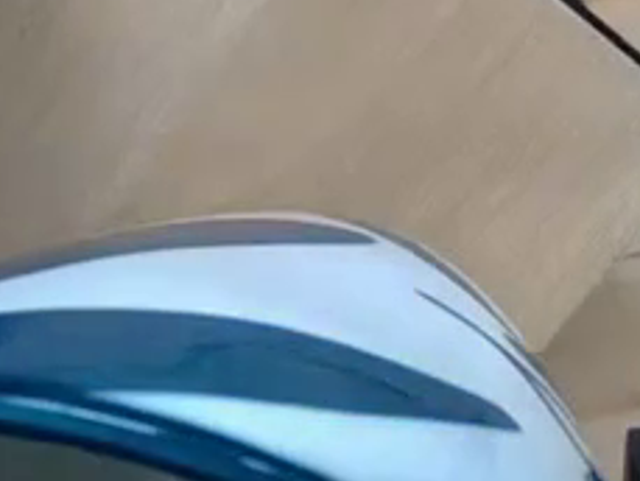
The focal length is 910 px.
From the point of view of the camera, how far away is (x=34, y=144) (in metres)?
0.171

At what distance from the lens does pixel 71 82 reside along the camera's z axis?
0.169 metres

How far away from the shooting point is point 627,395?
0.200 m

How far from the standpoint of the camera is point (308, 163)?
0.164m

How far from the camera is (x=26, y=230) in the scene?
173mm

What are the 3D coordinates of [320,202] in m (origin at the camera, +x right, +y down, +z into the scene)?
(0.001, -0.006, 0.164)

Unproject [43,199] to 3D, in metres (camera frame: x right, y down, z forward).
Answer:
(-0.047, -0.007, 0.172)

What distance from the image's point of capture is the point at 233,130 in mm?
165

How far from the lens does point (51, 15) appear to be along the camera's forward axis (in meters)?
0.167

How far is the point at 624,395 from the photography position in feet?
0.656

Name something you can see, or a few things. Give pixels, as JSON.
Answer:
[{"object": "blue-and-white mug", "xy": [146, 401]}]
